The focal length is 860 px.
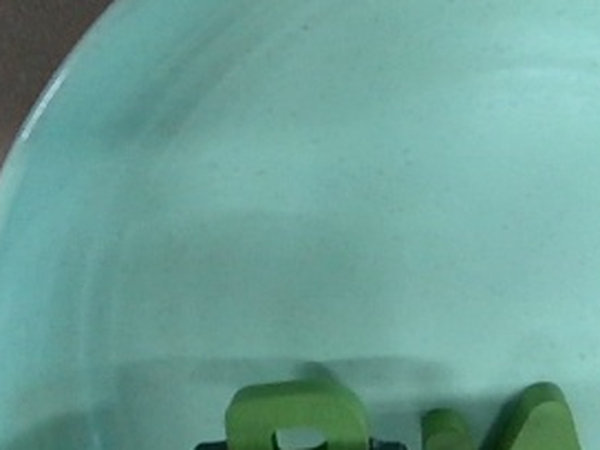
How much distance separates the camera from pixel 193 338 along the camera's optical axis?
0.165 m

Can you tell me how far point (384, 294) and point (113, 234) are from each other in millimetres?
51

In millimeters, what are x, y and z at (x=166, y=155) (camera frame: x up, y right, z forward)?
(12, -23, 153)

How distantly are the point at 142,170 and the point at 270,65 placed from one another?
0.029 metres

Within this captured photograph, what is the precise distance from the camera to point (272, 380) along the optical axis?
6.54 inches

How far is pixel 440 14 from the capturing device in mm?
144

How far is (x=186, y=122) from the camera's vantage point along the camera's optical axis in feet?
0.493

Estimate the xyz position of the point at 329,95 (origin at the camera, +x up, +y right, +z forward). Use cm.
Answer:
(2.3, 0.5, 15.0)

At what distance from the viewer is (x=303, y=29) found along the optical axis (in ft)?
0.477

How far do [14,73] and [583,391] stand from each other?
123 mm

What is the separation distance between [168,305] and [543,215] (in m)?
0.072

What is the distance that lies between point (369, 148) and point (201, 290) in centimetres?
4.1

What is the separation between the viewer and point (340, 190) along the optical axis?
0.510 ft

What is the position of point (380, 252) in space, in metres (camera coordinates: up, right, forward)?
(-0.005, 0.015, 0.158)

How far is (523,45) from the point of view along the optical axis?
14.5cm

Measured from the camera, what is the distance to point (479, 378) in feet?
0.537

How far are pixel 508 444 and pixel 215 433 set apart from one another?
0.057 meters

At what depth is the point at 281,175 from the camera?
0.509 feet
